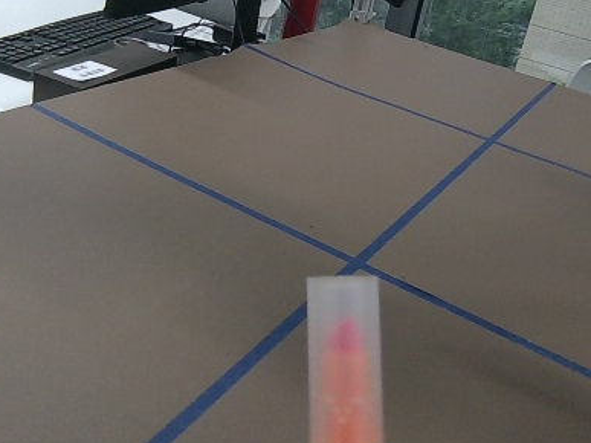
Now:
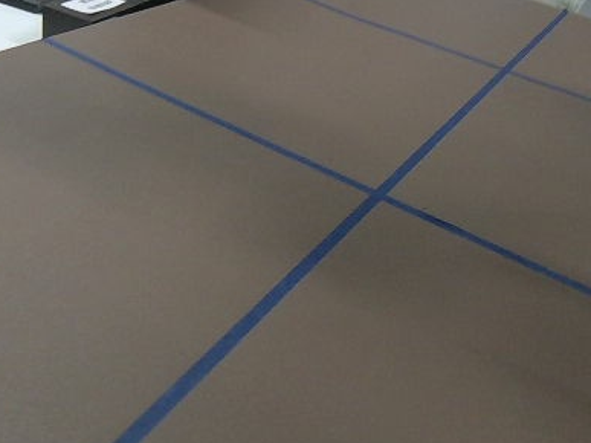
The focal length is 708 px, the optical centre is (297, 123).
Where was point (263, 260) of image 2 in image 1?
[234, 329]
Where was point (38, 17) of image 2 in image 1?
[30, 84]
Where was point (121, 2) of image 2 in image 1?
[112, 70]
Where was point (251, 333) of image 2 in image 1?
[216, 405]
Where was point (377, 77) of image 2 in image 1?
[362, 145]
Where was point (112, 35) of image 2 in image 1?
[100, 101]
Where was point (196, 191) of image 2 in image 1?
[170, 257]
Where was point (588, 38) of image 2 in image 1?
[575, 110]
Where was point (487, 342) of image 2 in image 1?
[463, 418]
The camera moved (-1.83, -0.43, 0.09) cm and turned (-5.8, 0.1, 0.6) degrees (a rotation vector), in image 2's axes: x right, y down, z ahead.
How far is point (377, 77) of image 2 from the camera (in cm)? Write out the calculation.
Same point in image 1: (362, 145)
Lens distortion: small
Corrected for the turn = (362, 145) rotated by (5.8, -0.1, -0.6) degrees = (361, 73)
Disparity in x = 361 − 377 = -16 px
Pixels from centre = 361 − 297 = 64 px
Depth = (focal length × move right − pixels from centre × move ahead) ÷ disparity = (708 × (-1.83) − 64 × 0.09) ÷ (-16) = (-1295.64 − 5.76) ÷ (-16) = -1301.4 ÷ (-16) = 81.3 cm
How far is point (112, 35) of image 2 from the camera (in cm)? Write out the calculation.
Same point in image 1: (100, 101)
Lens distortion: small
Corrected for the turn = (100, 101) rotated by (5.8, -0.1, -0.6) degrees = (96, 31)
Disparity in x = 96 − 112 = -16 px
Pixels from centre = 96 − 297 = -201 px
Depth = (focal length × move right − pixels from centre × move ahead) ÷ disparity = (708 × (-1.83) − (-201) × 0.09) ÷ (-16) = (-1295.64 − (-18.09)) ÷ (-16) = -1277.55 ÷ (-16) = 79.8 cm
